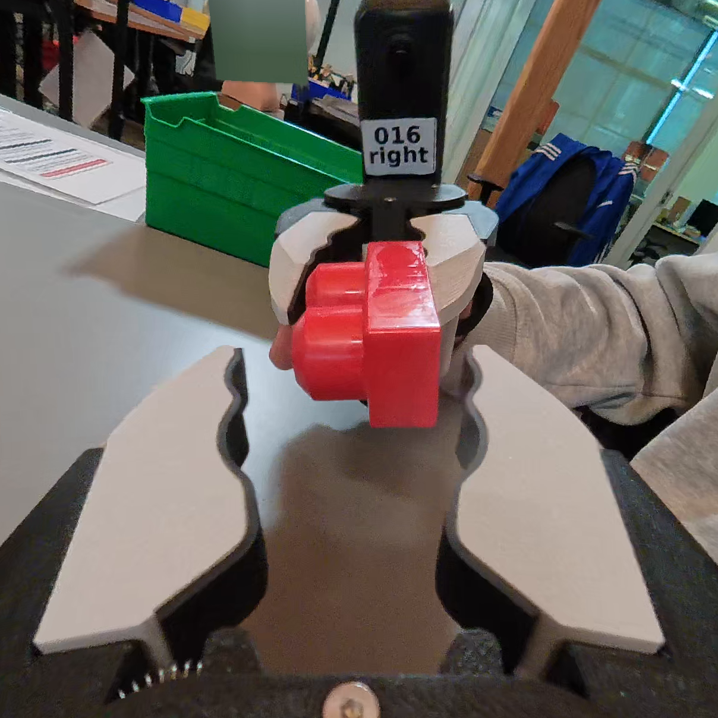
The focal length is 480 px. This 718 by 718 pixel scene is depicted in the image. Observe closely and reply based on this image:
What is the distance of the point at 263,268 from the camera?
0.465 m

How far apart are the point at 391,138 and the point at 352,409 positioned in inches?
6.44

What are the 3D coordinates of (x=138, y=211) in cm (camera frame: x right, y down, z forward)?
(-21.3, -14.1, 47.0)

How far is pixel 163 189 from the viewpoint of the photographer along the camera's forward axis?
43.0 cm

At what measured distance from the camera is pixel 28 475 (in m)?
0.196

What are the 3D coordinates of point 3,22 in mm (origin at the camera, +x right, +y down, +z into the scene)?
(-1784, -1675, 2509)

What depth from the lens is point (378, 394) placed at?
4.80 inches

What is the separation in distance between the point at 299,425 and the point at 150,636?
227 millimetres

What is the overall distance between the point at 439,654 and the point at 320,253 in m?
0.170

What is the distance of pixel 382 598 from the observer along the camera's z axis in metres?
0.206

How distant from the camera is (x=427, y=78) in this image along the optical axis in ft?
0.779

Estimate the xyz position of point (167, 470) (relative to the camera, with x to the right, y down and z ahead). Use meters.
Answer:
(-0.034, 0.020, 0.085)

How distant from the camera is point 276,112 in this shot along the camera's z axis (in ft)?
5.518

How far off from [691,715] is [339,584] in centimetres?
17.1

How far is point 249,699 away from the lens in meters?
0.049

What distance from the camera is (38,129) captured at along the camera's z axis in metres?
0.568
